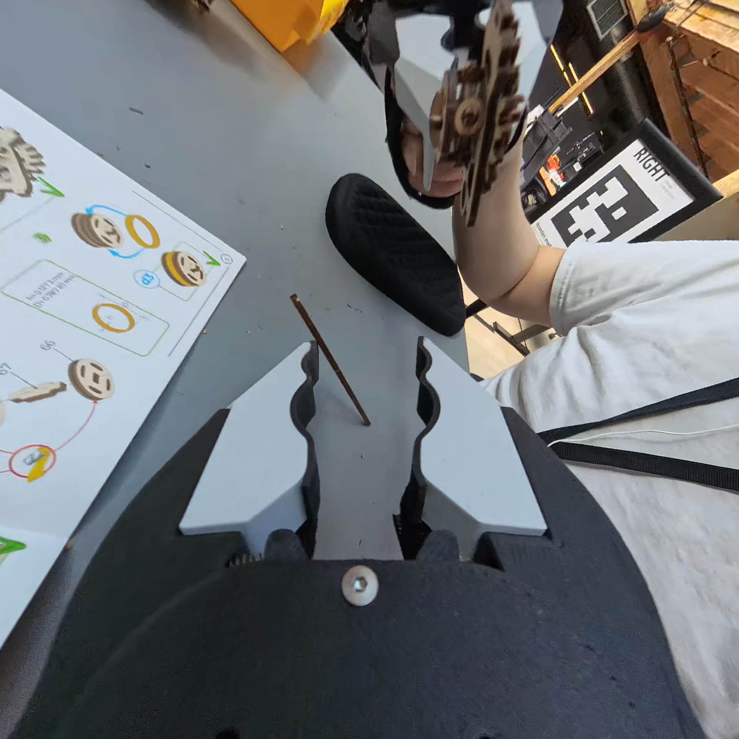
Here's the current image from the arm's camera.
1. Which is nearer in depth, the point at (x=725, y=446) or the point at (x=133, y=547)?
The point at (x=133, y=547)
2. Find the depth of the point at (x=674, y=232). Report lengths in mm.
~3933 millimeters
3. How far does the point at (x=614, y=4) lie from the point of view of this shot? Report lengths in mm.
~4383 millimeters
